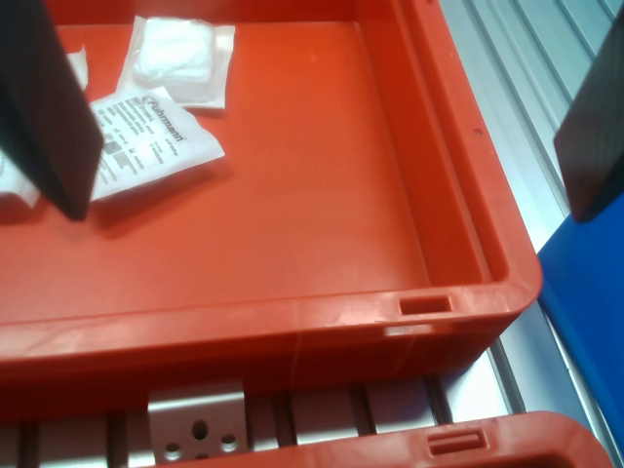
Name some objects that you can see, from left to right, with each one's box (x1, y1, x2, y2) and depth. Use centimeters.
- red plastic bin: [0, 0, 541, 419], 36.1 cm
- white medical packet: [0, 46, 88, 208], 31.9 cm
- white medical packet: [91, 88, 224, 200], 34.0 cm
- white medical packet: [116, 17, 235, 109], 39.3 cm
- metal bracket: [148, 382, 248, 464], 26.0 cm
- red plastic bin: [192, 412, 613, 468], 22.1 cm
- blue plastic bin: [539, 196, 624, 448], 31.2 cm

